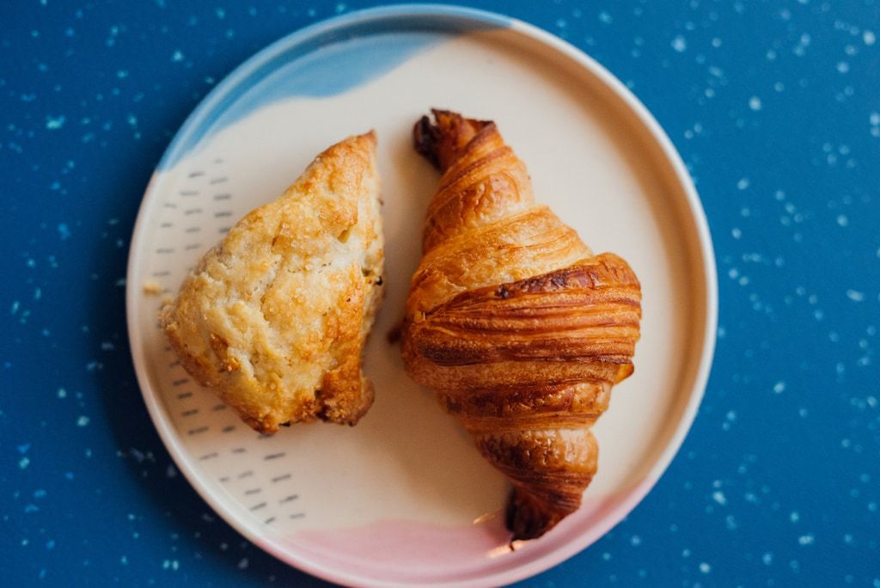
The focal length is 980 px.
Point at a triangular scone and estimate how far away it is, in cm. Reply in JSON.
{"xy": [290, 298], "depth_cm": 33.8}
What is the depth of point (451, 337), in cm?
34.1
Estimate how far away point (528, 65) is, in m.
0.396
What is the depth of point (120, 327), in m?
0.387
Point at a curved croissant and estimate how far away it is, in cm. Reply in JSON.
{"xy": [515, 321], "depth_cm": 33.6}
